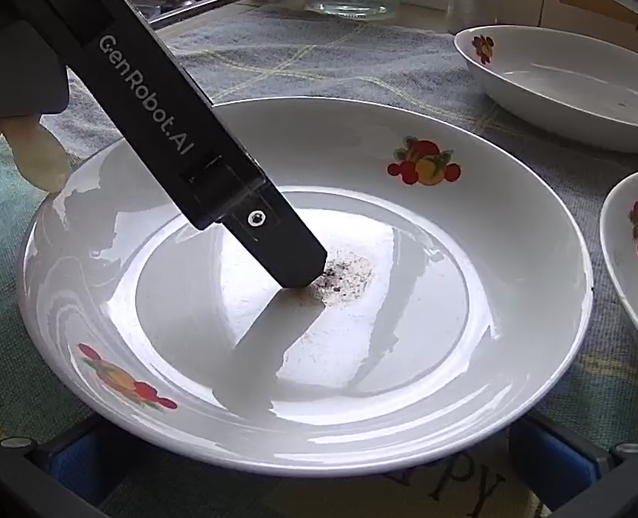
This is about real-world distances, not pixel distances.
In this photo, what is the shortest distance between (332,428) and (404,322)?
4.8cm

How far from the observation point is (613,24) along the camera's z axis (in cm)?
45.3

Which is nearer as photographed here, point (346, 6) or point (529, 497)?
point (529, 497)

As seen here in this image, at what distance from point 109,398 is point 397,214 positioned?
0.463 ft

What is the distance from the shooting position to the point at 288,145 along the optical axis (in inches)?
9.44

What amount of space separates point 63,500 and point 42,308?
7.1 cm

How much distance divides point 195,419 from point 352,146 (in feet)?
0.474

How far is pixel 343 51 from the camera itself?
0.402 m

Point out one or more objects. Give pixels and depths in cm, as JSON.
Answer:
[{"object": "brown stain", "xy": [346, 278], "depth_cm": 19.2}]

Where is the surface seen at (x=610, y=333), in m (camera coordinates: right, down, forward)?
(0.102, 0.025, 0.180)

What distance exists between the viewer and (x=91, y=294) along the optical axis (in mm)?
165

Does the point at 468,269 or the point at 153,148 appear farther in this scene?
the point at 468,269

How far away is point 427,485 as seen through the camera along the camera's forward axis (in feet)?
0.449

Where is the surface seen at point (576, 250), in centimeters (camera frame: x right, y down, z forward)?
(8.0, -0.3, 16.4)

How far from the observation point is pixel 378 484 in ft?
0.450

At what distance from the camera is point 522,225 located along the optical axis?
0.191 m

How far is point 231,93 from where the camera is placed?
13.24 inches

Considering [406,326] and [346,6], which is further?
[346,6]
